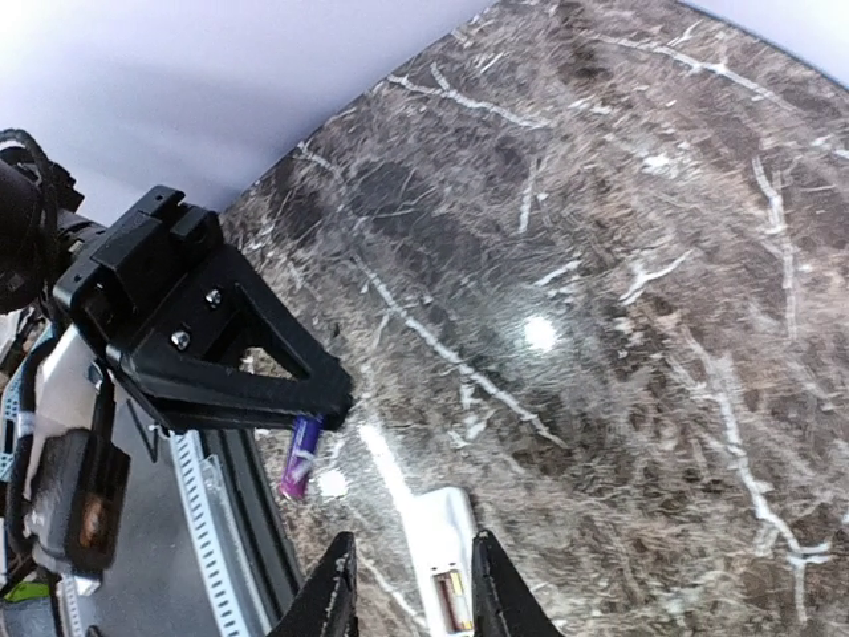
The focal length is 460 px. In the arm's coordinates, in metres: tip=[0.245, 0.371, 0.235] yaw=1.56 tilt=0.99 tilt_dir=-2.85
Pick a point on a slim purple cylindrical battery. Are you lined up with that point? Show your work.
Slim purple cylindrical battery: pixel (308, 427)
Spot straight below the gripper: (551, 534)
Gap right in the picture ≈ -0.051 m
Gap up in the picture ≈ 0.039 m
Picture right, in the arm's axes = (cos(yaw), sin(yaw)) = (cos(1.56), sin(1.56)) = (0.011, 1.000)
Picture up, in the arm's axes = (-sin(yaw), cos(yaw)) = (-1.000, 0.011)
Move = gap right · picture right + gap up · picture up = -0.051 · (0.011, 1.000) + 0.039 · (-1.000, 0.011) = (-0.040, -0.051) m
Target = tip + move = (0.245, 0.371) + (-0.040, -0.051) = (0.205, 0.320) m
Distance to move = √((-0.040)² + (-0.051)²) = 0.065 m
Lined up (within 0.02 m)? 0.065 ≥ 0.02, so no
